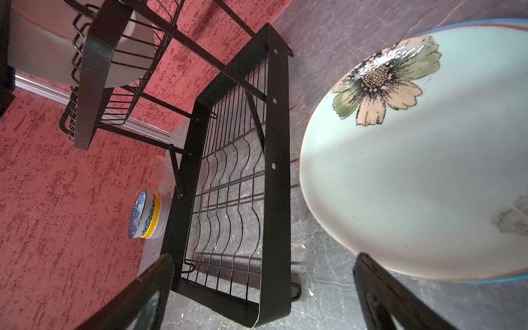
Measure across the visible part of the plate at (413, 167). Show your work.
Real span ≈ 19.5 cm
Opposite edges: (413, 37), (413, 276)
Span in the image = 276 - 37 = 239 px
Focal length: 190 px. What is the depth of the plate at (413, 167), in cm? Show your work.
Distance from the camera = focal length * real span / span in the image = 190 * 19.5 / 239 = 15.5 cm
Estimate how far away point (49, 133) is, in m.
0.649
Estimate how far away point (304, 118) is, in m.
0.291
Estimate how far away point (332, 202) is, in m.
0.198
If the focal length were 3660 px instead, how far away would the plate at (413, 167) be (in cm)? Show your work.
Distance from the camera = focal length * real span / span in the image = 3660 * 19.5 / 239 = 298.6 cm
